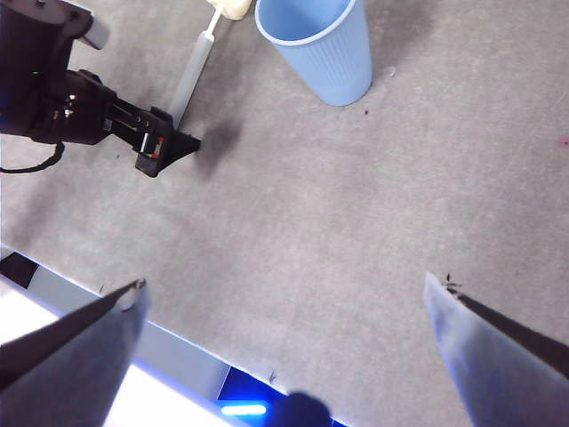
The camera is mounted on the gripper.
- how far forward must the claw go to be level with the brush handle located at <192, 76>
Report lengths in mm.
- About 369 mm
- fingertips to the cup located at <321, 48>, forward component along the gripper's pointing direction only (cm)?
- About 20.0 cm
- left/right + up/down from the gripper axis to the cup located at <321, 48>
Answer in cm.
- 2.2 cm right and 7.8 cm up
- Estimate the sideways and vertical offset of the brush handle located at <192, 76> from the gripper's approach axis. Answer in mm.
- 112 mm left and 51 mm up
